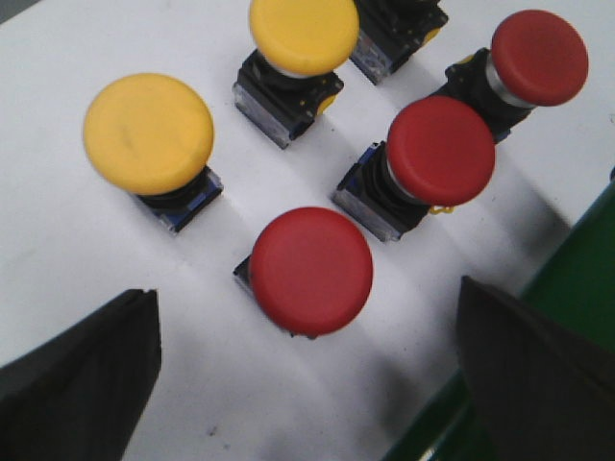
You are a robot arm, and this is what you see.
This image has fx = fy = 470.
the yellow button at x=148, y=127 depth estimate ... 5.6 in
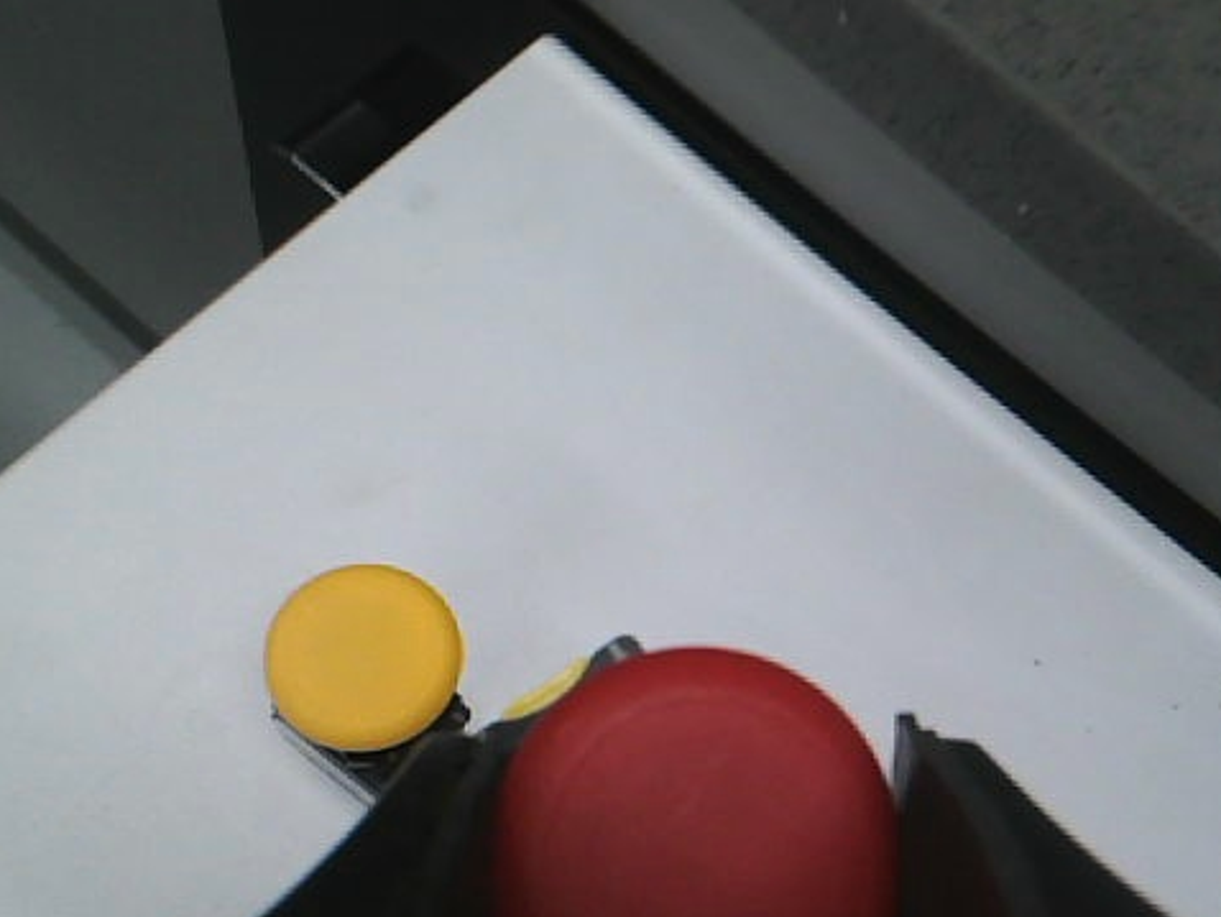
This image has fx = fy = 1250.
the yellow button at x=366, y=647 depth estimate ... 9.8 in
